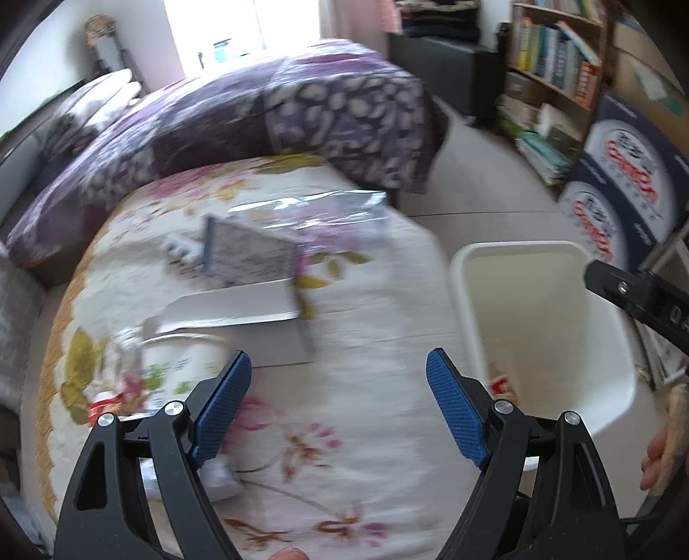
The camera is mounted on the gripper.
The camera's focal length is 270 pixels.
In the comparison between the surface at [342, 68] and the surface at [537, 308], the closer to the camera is the surface at [537, 308].
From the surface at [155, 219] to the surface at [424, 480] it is 45.5 centimetres.
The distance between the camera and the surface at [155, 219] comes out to 32.4 centimetres.
